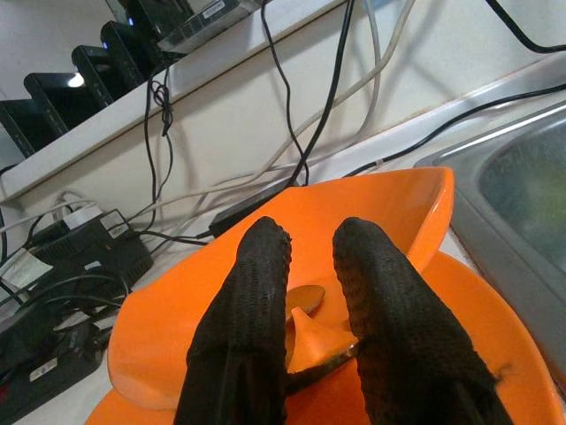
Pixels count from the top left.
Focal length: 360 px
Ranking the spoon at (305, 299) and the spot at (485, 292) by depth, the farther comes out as the spoon at (305, 299).
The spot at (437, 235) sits 13.8 cm from the camera.
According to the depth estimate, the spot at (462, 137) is 42.3 cm from the camera.
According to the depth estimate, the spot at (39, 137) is 62.4 cm from the camera.
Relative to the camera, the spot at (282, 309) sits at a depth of 7.0 cm.
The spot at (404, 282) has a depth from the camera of 6.8 cm.
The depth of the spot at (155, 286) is 25.5 cm.
